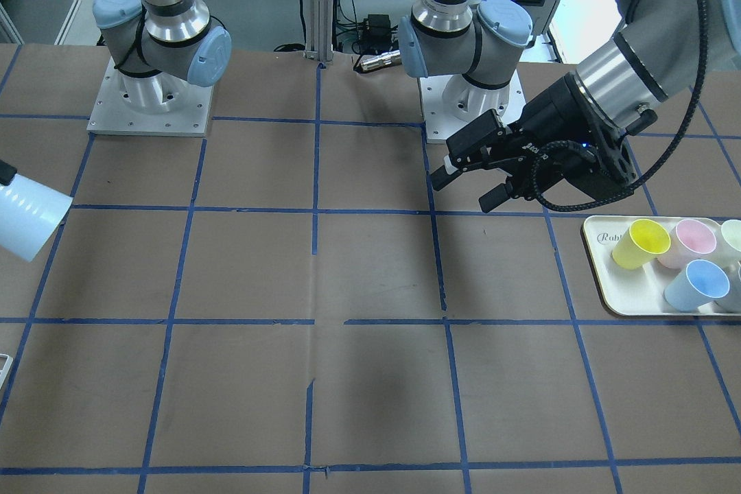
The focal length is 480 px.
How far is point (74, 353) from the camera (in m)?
0.804
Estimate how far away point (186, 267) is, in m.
0.896
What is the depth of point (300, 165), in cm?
102.7
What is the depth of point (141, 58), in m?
0.927
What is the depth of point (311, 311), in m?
0.859
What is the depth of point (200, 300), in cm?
86.4
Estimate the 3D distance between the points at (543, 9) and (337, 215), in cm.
171.4
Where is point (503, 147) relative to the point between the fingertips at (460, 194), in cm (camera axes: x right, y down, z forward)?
2.7, -3.9, -7.8
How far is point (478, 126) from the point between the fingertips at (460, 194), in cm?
10.7
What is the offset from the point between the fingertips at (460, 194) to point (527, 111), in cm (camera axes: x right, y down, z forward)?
4.5, -7.1, -9.4
